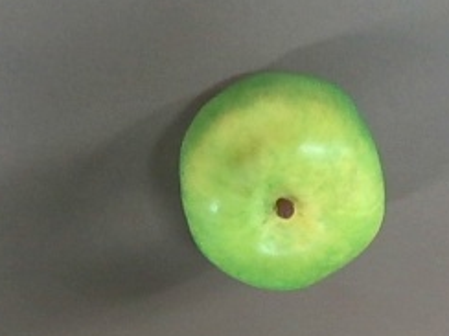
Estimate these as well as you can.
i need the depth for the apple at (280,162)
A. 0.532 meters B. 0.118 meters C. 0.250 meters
C. 0.250 meters
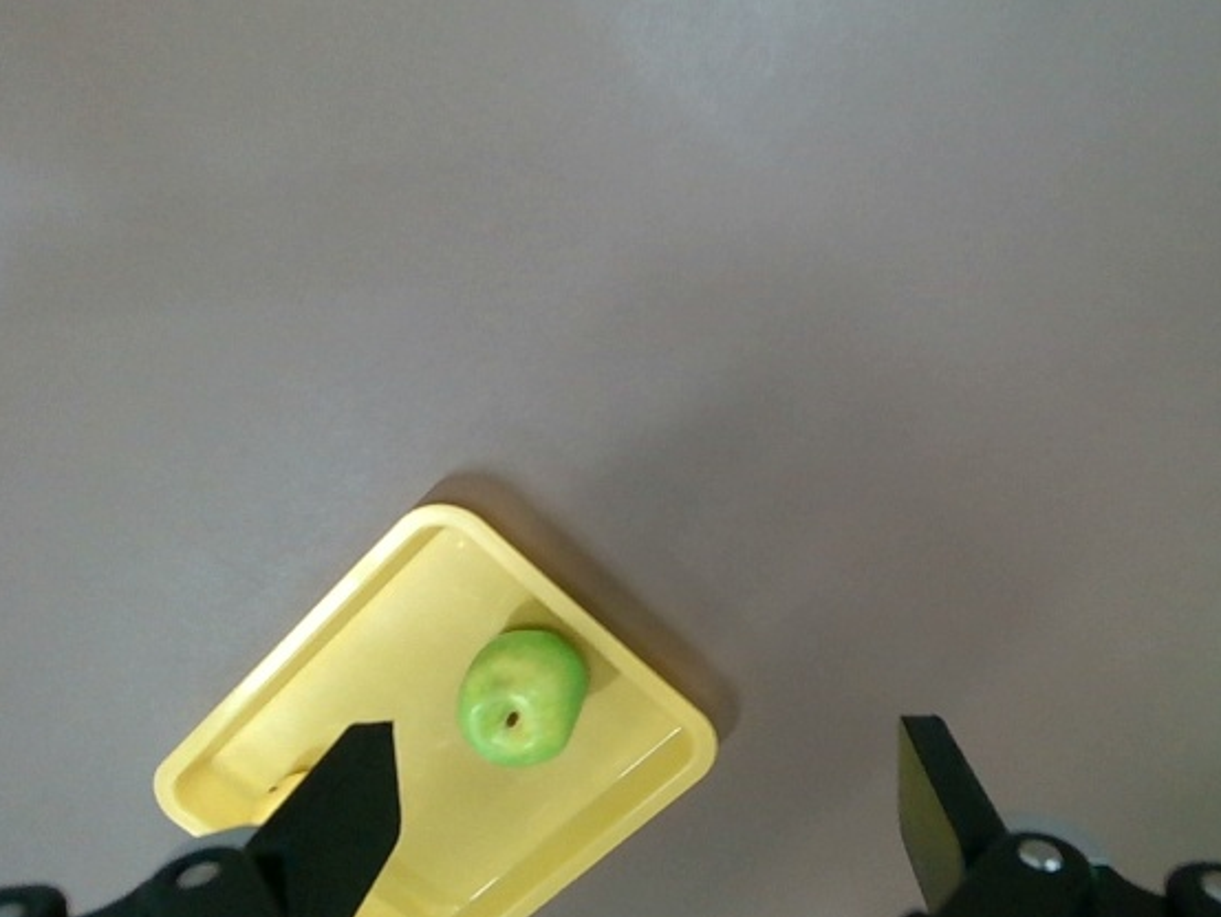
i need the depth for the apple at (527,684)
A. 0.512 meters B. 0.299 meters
A. 0.512 meters
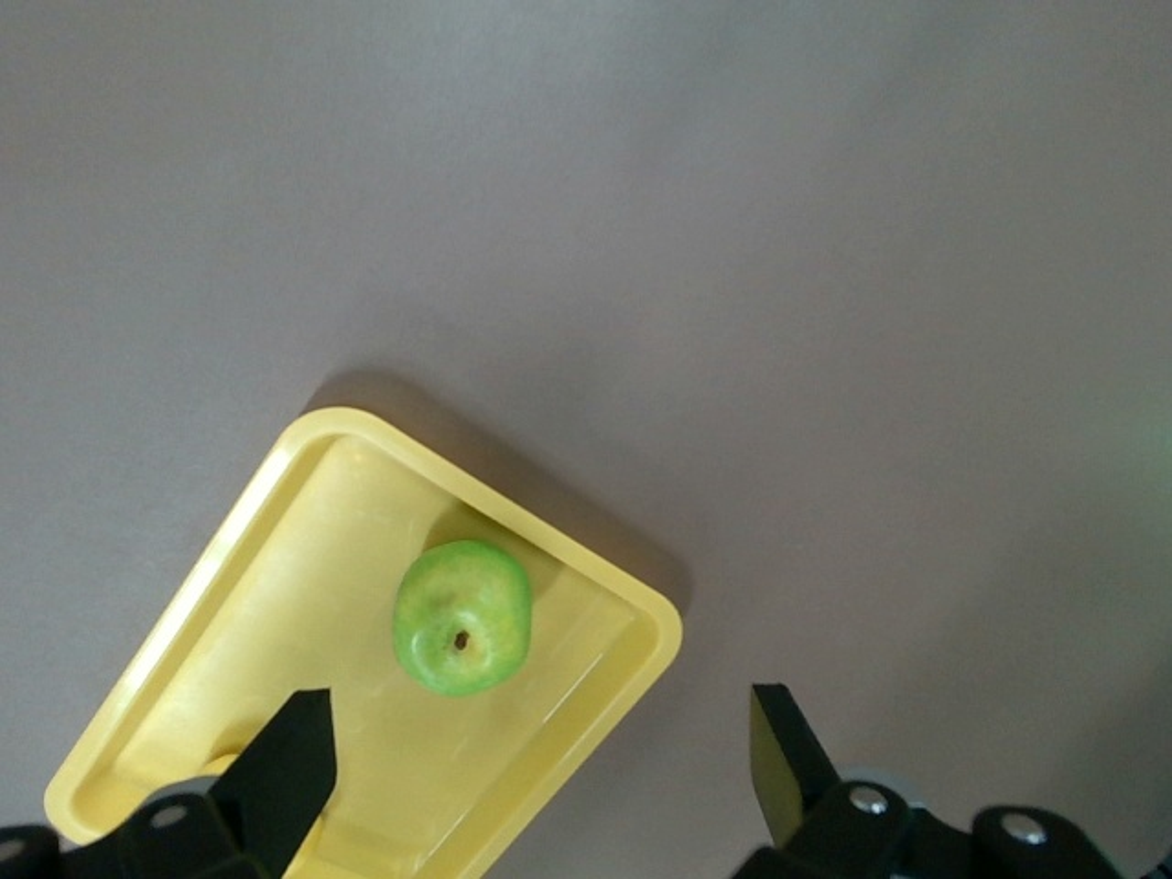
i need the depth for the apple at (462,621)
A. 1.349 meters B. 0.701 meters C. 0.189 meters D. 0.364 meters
D. 0.364 meters
